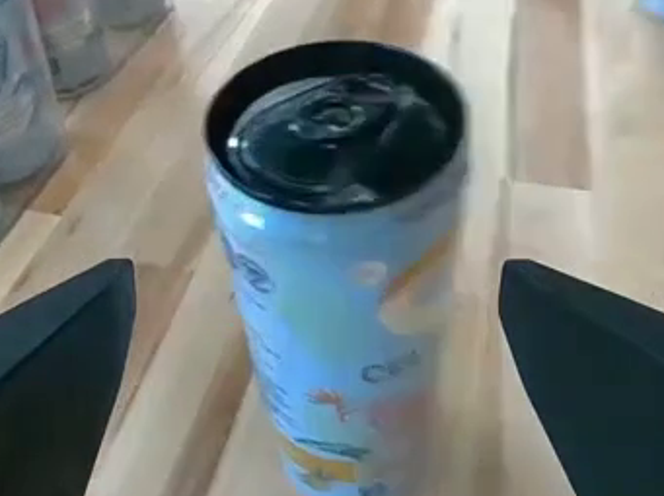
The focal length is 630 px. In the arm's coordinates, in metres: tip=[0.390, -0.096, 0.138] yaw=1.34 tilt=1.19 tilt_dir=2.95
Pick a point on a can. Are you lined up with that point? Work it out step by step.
Can: pixel (345, 273)
Going straight down, the gripper lands: below the picture
Error right in the picture ≈ 0.004 m
Error up in the picture ≈ 0.006 m
Picture right, in the arm's axes = (cos(yaw), sin(yaw)) = (cos(1.34), sin(1.34)) = (0.229, 0.973)
Picture up, in the arm's axes = (-sin(yaw), cos(yaw)) = (-0.973, 0.229)
Move = error right × picture right + error up × picture up = 0.004 × (0.229, 0.973) + 0.006 × (-0.973, 0.229) = (-0.005, 0.005) m
Goal = tip + move = (0.390, -0.096) + (-0.005, 0.005) = (0.385, -0.091) m
Distance to move = √((-0.005)² + 0.005²) = 0.007 m
Lined up (within 0.02 m)? 0.007 < 0.02, so yes
